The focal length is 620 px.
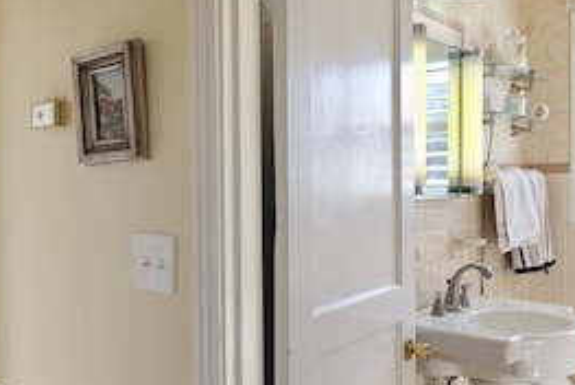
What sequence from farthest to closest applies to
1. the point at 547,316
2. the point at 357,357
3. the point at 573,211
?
the point at 573,211
the point at 547,316
the point at 357,357

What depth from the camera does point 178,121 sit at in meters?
1.31

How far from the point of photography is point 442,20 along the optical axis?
7.91 feet

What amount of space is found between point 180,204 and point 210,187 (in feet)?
0.38

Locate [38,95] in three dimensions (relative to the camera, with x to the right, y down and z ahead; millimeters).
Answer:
(-700, -273, 1629)

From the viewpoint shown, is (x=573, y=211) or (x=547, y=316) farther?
(x=573, y=211)

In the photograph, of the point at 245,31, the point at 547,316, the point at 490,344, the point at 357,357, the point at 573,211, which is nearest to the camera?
the point at 245,31

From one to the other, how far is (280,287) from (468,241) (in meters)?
1.45

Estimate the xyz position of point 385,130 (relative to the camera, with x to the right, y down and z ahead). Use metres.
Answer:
(0.25, -0.17, 1.74)

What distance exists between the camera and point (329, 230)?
146 cm

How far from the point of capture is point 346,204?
153cm

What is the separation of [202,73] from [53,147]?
1.95ft

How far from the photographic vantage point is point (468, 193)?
97.6 inches

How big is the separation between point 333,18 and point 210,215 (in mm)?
574

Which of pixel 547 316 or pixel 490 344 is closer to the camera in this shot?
pixel 490 344

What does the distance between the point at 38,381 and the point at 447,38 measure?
1870 mm

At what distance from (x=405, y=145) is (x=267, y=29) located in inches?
22.0

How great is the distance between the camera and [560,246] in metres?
3.19

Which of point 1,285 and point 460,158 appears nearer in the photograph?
point 1,285

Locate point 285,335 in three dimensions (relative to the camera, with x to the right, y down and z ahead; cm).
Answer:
(-1, 30, 130)

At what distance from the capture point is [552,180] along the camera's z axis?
3.20 meters

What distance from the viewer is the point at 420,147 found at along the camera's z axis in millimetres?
2158

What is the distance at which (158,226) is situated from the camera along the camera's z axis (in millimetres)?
1350
